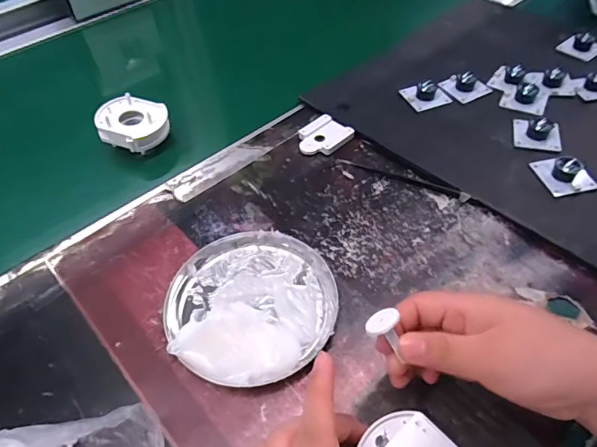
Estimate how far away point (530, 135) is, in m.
0.43
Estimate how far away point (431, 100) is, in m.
0.48
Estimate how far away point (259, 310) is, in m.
0.33
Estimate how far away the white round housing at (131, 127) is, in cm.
47.2
